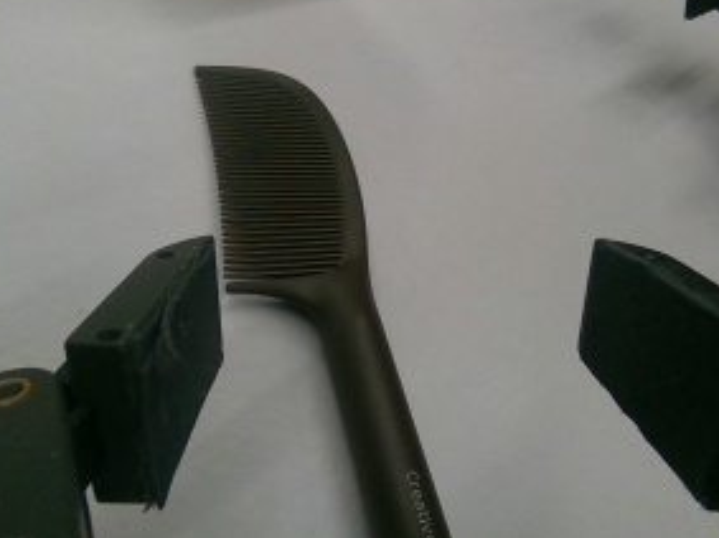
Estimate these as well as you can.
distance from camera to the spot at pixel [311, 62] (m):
0.25
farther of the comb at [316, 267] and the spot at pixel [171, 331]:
comb at [316, 267]
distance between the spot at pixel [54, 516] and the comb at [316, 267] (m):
0.13
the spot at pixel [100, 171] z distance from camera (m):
0.17
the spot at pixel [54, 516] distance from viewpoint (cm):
5
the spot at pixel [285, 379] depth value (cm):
16
